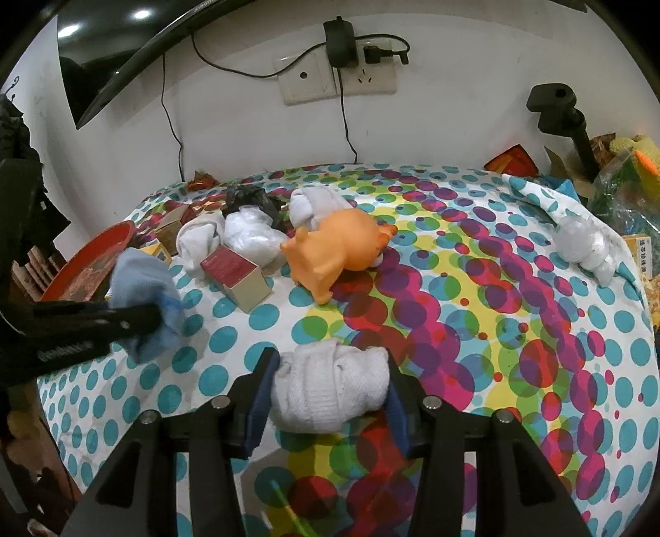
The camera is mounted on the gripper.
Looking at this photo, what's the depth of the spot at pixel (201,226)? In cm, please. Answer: 22.3
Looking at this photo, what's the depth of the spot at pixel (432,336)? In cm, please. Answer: 14.8
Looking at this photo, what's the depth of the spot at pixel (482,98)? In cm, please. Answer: 22.9
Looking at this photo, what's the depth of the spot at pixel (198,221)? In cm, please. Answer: 22.6
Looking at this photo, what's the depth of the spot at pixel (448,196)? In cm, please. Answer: 26.1
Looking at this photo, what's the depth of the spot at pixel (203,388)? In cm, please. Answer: 15.0
